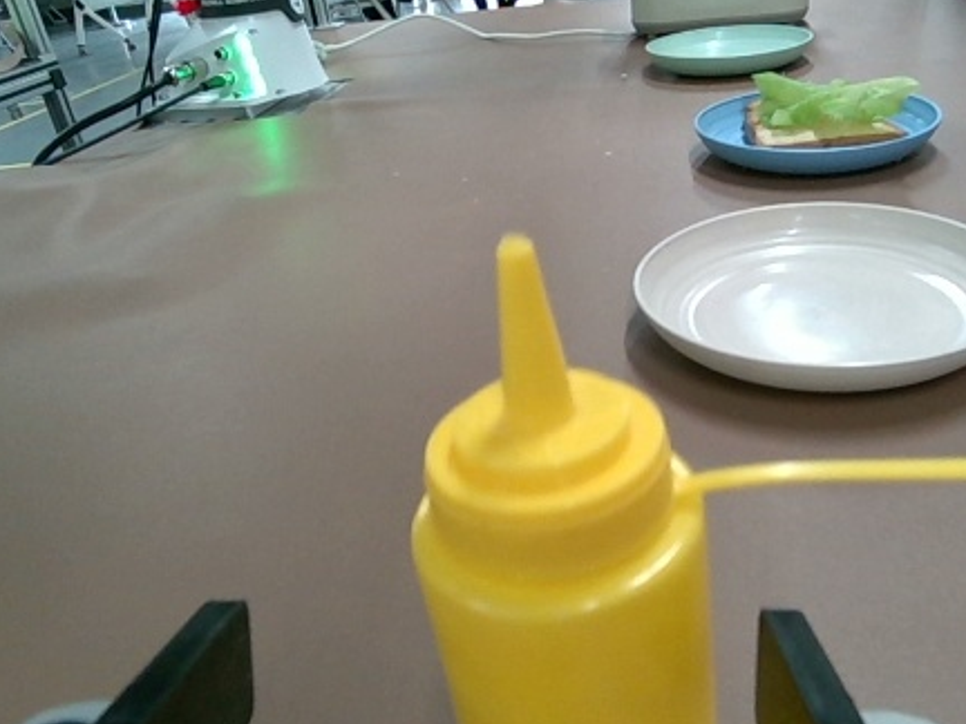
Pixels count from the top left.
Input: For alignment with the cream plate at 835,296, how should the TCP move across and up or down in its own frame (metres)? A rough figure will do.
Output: right by 0.16 metres, then up by 0.03 metres
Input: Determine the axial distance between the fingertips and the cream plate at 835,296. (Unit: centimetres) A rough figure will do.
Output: 31 centimetres
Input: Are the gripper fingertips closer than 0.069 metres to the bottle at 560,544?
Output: yes
